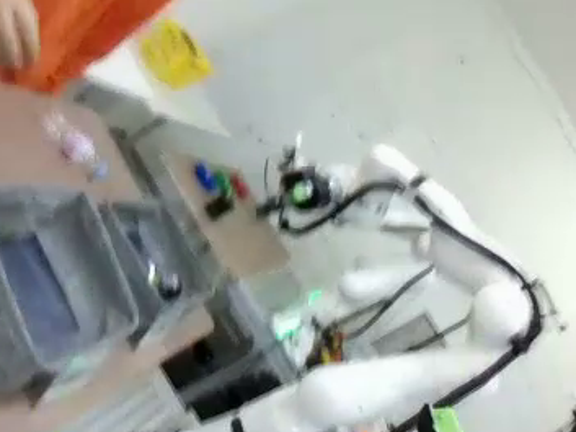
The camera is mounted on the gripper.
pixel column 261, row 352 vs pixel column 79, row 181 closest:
pixel column 79, row 181
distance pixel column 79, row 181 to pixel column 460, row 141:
2.91 m
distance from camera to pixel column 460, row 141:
3.55 m
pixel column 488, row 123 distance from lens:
3.51 m
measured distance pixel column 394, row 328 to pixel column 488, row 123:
1.56 m
